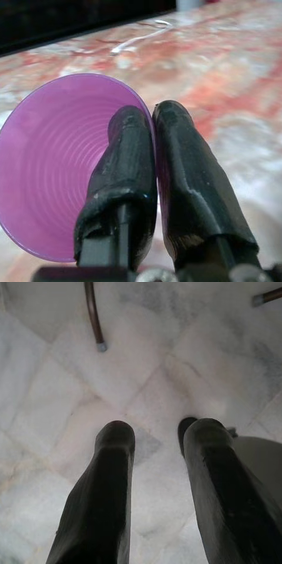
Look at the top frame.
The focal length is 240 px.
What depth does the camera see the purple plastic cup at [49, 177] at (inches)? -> Around 5 in
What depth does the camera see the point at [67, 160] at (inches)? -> Around 5 in
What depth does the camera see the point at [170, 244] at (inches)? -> Around 3 in
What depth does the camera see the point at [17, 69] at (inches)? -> Around 22 in
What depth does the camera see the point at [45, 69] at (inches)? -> Around 21 in
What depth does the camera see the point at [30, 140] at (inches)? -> Around 5 in
